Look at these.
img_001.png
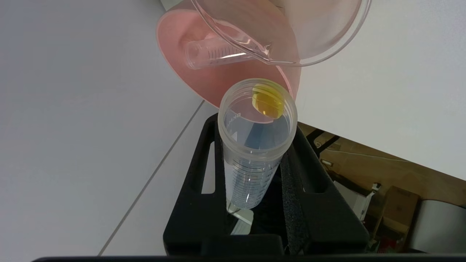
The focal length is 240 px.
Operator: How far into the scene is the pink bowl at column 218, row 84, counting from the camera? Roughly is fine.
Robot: 0.30 m
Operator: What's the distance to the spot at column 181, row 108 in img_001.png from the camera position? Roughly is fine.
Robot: 0.41 m
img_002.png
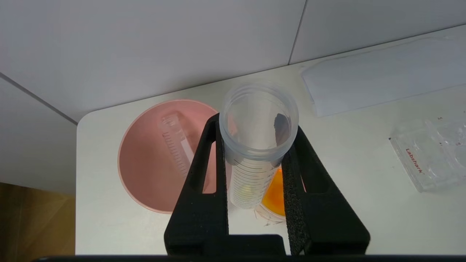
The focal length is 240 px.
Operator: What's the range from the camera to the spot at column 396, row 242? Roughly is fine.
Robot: 0.31 m
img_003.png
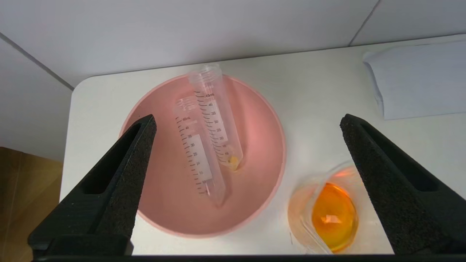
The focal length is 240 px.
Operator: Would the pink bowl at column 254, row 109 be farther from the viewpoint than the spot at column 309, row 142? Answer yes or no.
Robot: No
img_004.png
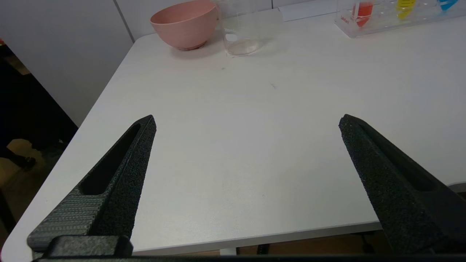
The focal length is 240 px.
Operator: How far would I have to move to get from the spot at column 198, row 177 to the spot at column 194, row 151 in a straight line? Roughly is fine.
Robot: 0.04 m
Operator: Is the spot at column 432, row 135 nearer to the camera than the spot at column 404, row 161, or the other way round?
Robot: The spot at column 404, row 161
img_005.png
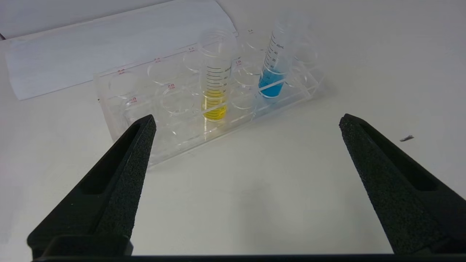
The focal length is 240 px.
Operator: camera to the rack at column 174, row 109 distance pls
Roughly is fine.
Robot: 0.29 m
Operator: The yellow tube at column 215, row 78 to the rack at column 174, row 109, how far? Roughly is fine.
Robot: 0.11 m
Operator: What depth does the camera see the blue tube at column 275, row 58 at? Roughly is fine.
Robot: 0.23 m
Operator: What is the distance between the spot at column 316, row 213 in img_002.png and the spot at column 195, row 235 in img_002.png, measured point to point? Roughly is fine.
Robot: 0.04 m
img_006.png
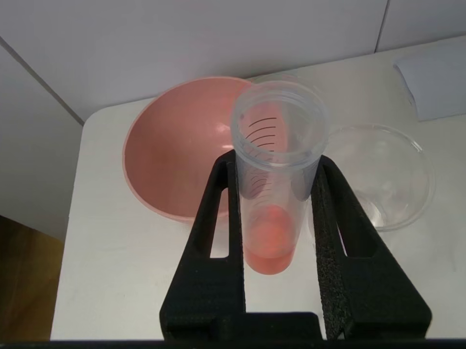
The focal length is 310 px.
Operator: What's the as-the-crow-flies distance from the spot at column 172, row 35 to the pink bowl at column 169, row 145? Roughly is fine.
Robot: 0.12 m
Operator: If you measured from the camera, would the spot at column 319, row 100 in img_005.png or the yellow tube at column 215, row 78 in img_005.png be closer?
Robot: The yellow tube at column 215, row 78 in img_005.png
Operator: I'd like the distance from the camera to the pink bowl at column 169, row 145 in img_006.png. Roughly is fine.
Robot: 0.33 m
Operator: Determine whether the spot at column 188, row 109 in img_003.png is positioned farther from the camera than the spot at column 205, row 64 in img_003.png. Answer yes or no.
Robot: No
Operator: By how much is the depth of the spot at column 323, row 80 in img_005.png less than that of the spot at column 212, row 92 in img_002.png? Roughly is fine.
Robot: 0.07 m
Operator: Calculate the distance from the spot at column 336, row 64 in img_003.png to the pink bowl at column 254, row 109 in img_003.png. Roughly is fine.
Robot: 0.16 m
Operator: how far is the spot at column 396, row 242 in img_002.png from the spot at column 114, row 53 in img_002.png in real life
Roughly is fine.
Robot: 0.45 m
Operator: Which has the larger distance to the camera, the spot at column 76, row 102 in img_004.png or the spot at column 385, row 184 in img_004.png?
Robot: The spot at column 76, row 102 in img_004.png
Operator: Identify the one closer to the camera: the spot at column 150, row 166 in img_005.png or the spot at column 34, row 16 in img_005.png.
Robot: The spot at column 150, row 166 in img_005.png
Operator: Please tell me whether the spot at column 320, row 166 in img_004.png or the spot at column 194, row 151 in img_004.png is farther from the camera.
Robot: The spot at column 194, row 151 in img_004.png
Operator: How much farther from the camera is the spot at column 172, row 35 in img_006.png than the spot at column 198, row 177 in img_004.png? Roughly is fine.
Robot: 0.07 m
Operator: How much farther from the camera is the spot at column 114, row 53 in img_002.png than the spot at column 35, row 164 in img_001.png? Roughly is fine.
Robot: 0.06 m
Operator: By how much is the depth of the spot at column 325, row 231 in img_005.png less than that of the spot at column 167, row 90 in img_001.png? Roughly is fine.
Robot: 0.12 m
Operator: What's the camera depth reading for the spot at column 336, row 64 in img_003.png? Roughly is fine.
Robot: 0.32 m
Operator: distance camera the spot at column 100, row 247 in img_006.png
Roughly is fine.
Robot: 0.33 m
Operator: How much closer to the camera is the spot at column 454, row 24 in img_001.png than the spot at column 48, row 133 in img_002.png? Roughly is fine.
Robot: 0.28 m
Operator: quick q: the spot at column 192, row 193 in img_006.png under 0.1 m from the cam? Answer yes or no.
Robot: No
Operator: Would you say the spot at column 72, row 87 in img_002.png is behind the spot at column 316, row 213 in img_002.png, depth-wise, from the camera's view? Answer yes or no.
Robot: Yes
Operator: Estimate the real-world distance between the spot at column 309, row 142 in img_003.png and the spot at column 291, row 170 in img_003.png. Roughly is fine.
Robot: 0.04 m
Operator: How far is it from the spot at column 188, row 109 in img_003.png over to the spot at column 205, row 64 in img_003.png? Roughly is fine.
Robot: 0.09 m
